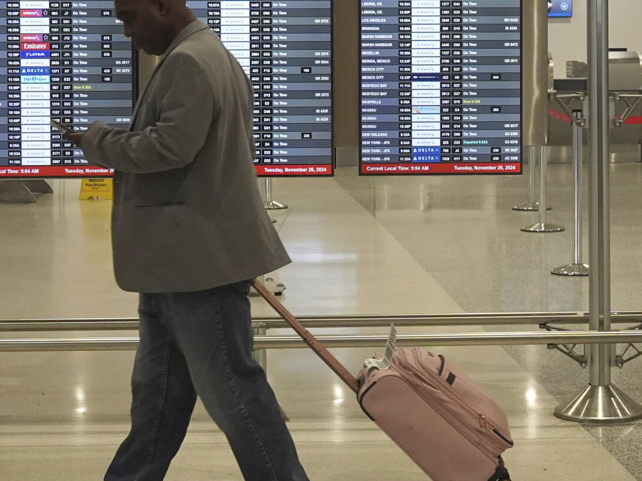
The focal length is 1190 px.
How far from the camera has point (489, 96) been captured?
4713 mm

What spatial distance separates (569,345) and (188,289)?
2495 mm

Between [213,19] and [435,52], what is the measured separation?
882mm

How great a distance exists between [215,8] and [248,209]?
5.48 feet

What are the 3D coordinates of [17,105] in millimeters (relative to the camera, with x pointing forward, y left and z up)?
(4643, 1177, 524)

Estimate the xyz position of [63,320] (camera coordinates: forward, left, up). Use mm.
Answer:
(4904, 1052, -328)

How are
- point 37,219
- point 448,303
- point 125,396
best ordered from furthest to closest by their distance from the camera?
1. point 37,219
2. point 448,303
3. point 125,396

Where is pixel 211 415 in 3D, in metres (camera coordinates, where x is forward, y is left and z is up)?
(3.21, 0.29, -0.47)

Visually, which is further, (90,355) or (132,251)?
(90,355)

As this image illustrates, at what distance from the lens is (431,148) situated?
472cm

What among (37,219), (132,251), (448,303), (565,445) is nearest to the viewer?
(132,251)

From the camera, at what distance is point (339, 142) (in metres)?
4.72

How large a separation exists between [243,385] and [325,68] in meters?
1.83

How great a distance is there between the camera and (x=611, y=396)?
4.50 m

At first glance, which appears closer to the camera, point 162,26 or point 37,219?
point 162,26

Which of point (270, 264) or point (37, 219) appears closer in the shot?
point (270, 264)

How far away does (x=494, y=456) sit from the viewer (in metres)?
3.49

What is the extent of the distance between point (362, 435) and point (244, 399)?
4.04ft

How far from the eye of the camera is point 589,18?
4.34 m

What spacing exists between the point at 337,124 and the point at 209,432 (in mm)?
1297

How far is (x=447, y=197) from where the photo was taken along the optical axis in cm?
1219

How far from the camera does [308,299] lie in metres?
6.86

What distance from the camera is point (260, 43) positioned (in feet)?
15.3
